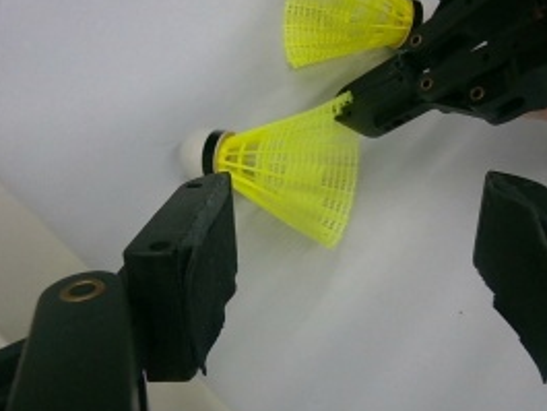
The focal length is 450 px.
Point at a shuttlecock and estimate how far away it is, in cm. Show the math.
Position in the image: (349, 13)
Opposite edges: (285, 21), (413, 21)
Apparent span = 413 - 285 = 128 px
Actual span ≈ 6.7 cm
Distance = focal length * actual span / apparent span = 450 * 6.7 / 128 = 23.6 cm
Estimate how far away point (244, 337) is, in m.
0.211
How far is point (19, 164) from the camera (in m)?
0.212
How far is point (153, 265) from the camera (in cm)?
7.4
